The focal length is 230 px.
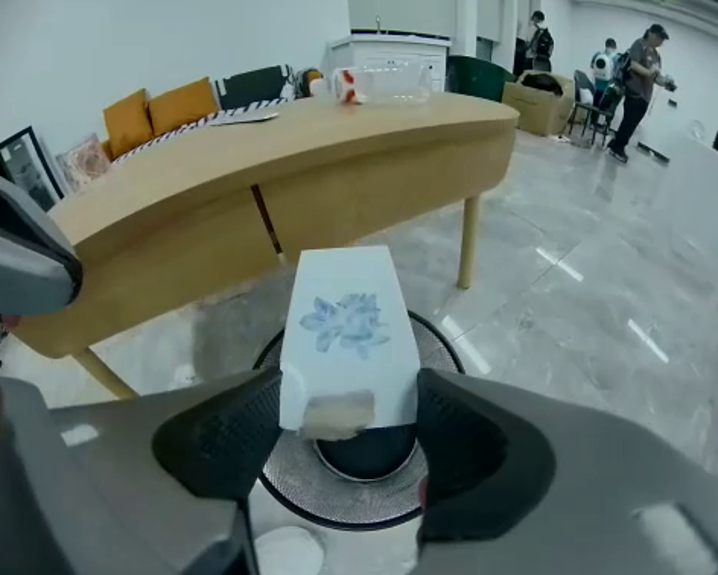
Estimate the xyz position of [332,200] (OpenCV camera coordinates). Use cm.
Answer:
(-2.7, -9.0, 22.4)

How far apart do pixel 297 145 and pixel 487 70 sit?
276.9 centimetres

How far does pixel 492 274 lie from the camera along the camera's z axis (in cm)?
63.6

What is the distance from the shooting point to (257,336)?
0.561 meters

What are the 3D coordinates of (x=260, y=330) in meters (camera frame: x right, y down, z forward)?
(-0.254, 0.117, 0.573)

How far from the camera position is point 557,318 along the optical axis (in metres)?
0.520

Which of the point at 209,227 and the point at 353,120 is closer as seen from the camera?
the point at 209,227

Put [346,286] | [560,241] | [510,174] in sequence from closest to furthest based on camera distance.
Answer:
1. [346,286]
2. [560,241]
3. [510,174]

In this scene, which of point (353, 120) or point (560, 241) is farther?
point (560, 241)

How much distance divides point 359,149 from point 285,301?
520mm

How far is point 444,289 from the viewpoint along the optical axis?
0.618m

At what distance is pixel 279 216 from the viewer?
0.210 m

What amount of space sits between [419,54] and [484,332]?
2230 mm

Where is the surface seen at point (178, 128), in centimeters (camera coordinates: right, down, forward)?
(-124.6, -106.0, 109.6)

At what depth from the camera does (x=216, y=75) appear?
1.182 meters

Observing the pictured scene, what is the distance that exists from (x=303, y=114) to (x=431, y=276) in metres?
0.522

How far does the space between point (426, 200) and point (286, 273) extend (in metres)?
0.518

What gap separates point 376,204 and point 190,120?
1.873 meters

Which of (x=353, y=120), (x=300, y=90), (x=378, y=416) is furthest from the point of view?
(x=300, y=90)

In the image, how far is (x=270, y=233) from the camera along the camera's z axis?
8.87 inches

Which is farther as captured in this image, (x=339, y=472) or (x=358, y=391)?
(x=339, y=472)

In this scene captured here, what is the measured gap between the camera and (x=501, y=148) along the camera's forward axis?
0.280 metres

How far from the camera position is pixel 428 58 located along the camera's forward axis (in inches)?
54.89
